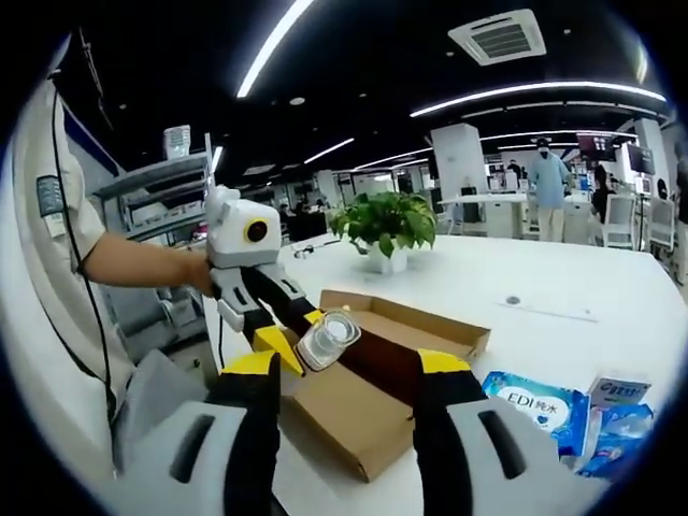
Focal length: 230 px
Input: Who's closer to the camera, pixel [243, 392] or pixel [474, 160]?
Output: Pixel [243, 392]
Input: What distance separates pixel [231, 326] from the camera? A rough figure will do.
Output: About 17 centimetres
Input: Let me know the depth of pixel [522, 174]. A rough figure will do.
Output: About 415 centimetres
Input: which of pixel [201, 205] and pixel [352, 226] does the camera see from farther away
Output: Pixel [201, 205]
Input: What's the range from the camera to pixel [348, 280]? A rough figure will do.
Output: About 82 centimetres
Input: Between pixel [522, 174] and pixel [201, 205], how far is it? A rough figure will do.
Output: About 690 centimetres
